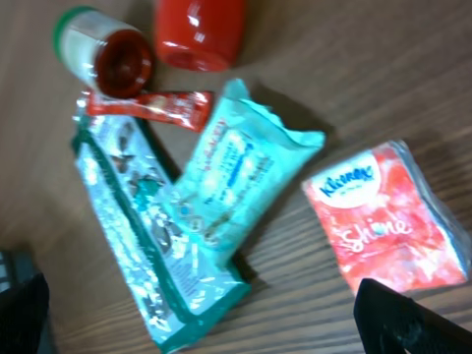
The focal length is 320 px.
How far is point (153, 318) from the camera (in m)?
0.307
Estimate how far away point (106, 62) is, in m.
0.266
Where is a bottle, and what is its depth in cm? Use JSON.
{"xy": [100, 45], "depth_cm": 25.7}
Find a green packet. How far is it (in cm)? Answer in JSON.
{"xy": [186, 293], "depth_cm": 27.4}
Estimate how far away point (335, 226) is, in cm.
17.6
